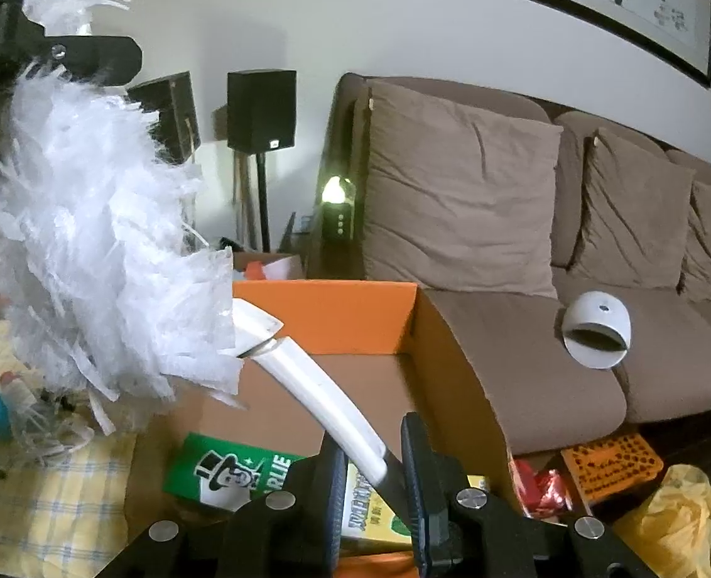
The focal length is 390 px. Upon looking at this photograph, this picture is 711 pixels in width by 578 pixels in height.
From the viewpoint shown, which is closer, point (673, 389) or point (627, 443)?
point (673, 389)

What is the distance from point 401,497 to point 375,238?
82.8 centimetres

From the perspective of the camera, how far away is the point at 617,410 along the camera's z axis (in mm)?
660

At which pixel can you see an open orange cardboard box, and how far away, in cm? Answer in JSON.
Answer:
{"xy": [446, 346], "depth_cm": 36.0}

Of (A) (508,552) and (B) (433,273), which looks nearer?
(A) (508,552)

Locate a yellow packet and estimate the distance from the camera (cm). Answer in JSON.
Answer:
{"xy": [370, 511], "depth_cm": 22.2}

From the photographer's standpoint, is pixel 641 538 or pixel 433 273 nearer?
pixel 641 538

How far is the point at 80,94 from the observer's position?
0.083 m

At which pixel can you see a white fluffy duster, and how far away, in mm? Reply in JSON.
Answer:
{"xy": [88, 233], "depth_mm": 75}

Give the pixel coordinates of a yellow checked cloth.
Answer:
(53, 514)

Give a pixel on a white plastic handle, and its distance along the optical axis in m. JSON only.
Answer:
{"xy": [320, 398], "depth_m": 0.090}

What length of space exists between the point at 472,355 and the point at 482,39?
38.87 inches

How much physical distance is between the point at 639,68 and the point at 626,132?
0.385 metres

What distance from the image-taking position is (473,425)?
285 mm

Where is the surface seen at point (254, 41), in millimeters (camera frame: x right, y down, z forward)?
(-307, -744, 953)

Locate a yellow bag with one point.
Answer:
(691,523)

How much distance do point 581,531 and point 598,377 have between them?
2.624 ft

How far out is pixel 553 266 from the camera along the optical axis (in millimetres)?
1071

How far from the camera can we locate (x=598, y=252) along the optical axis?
3.318ft

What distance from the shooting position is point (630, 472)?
2.411ft

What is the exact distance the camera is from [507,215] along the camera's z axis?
927mm

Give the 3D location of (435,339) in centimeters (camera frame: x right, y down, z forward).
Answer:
(8.2, 5.1, 38.6)

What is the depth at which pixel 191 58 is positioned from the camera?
94.6cm
